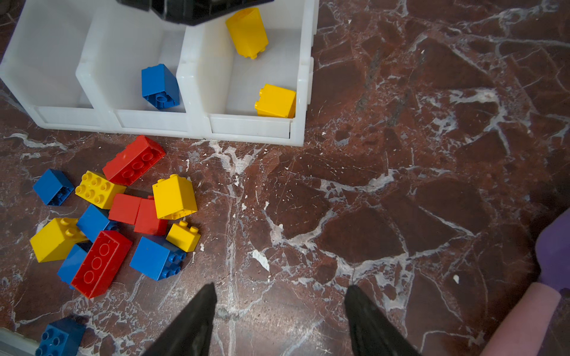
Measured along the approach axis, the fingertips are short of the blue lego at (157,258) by 9.7 cm.
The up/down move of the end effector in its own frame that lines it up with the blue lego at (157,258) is 8.2 cm down.
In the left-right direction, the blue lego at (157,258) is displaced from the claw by 12.7 cm left.
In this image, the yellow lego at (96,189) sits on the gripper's left.
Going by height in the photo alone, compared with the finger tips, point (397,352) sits lower.
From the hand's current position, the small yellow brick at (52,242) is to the left.
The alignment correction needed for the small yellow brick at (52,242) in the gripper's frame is 26.4 cm left and 8.2 cm down.
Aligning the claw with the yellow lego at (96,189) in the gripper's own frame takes 23.1 cm left and 4.0 cm down.
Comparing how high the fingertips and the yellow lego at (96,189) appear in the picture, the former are lower.
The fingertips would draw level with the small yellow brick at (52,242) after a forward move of 12.1 cm.
